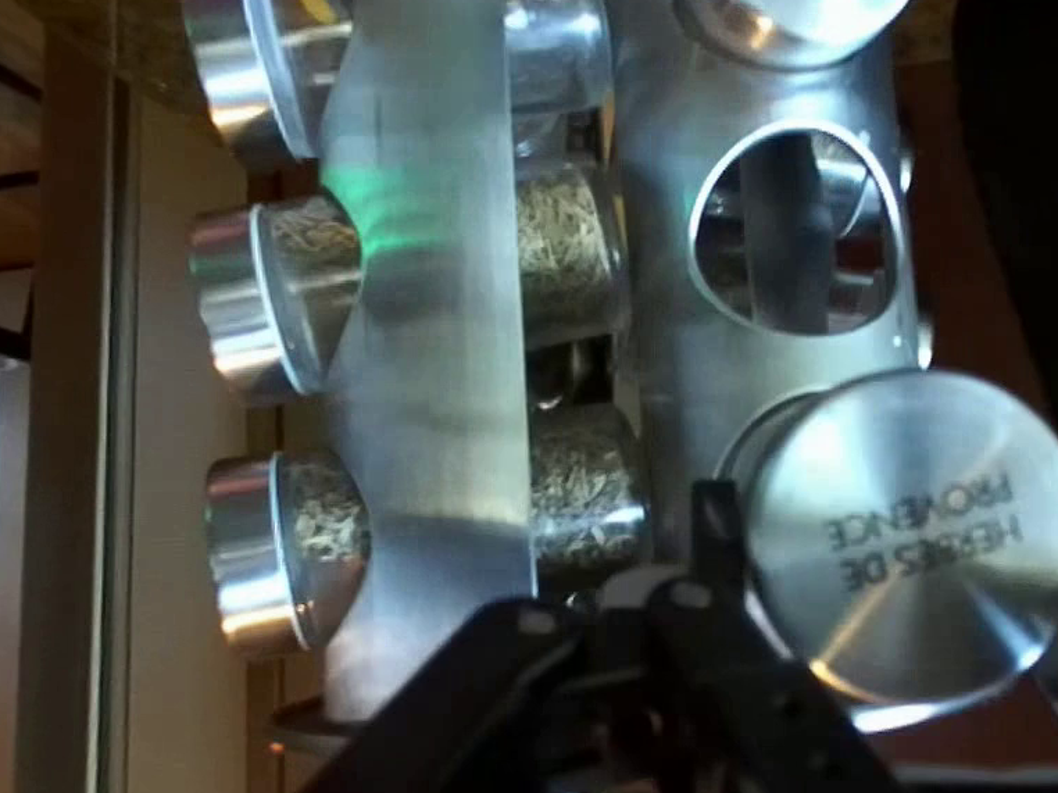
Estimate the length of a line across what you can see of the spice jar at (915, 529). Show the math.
True size ~ 4.7 cm
Edges: (859, 378), (978, 700)
Apparent size = sqrt((978 - 859)**2 + (700 - 378)**2) = 343 px
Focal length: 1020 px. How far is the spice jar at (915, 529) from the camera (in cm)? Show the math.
Distance = focal length * true size / apparent size = 1020 * 4.7 / 343 = 14.0 cm
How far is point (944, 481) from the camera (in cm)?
14.0
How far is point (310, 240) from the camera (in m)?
0.199
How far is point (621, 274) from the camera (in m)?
0.209
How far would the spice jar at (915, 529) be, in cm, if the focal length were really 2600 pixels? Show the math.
Distance = focal length * true size / apparent size = 2600 * 4.7 / 343 = 35.6 cm
